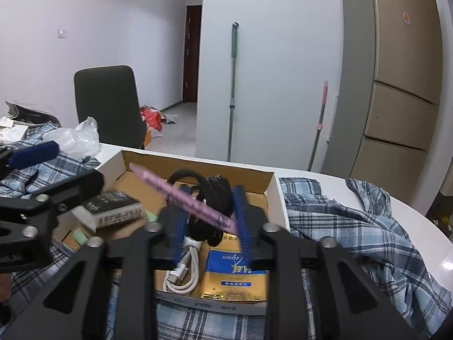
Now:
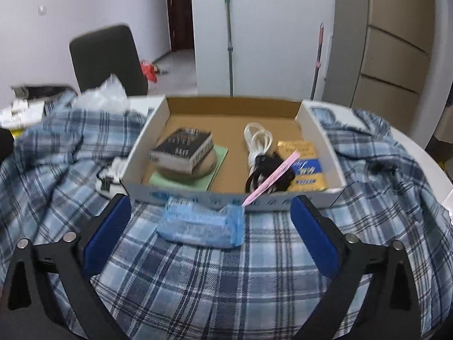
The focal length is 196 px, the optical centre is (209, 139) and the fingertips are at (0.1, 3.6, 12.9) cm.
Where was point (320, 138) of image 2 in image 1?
[281, 224]
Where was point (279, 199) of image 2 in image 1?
[189, 302]
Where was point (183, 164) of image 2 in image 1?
[89, 219]
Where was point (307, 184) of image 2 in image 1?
[237, 288]
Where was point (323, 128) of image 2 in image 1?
[295, 207]
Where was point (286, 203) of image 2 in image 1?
[200, 306]
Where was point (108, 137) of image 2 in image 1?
[59, 178]
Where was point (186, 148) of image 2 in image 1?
[99, 204]
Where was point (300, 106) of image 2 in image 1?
[271, 178]
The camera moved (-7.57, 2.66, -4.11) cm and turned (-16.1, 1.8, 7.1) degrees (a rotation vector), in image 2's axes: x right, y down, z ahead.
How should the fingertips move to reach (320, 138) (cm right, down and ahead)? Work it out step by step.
Match in image 1: (281, 224)
Lens distortion: too large to triangulate
Depth by eye ≈ 23.6 cm
Right of the camera ≈ 15.2 cm
Down from the camera ≈ -0.2 cm
Offset = (right, down, depth) − fingertips = (15.2, -0.2, 23.6) − (0.1, 3.6, 12.9) = (15.1, -3.8, 10.7) cm
Would closing now pinch that exact spot? no
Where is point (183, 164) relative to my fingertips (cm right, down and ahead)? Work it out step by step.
Match in image 1: (89, 219)
Lens distortion: too large to triangulate
Depth by eye ≈ 19.2 cm
Right of the camera = (x − centre x) × depth ÷ focal length = (183 − 209) × 19.2 ÷ 196 = -2.5 cm
Down from the camera = (y − centre y) × depth ÷ focal length = (164 − 139) × 19.2 ÷ 196 = 2.4 cm
Offset = (right, down, depth) − fingertips = (-2.5, 2.4, 19.2) − (0.1, 3.6, 12.9) = (-2.6, -1.2, 6.3) cm
Would closing now pinch that exact spot? no
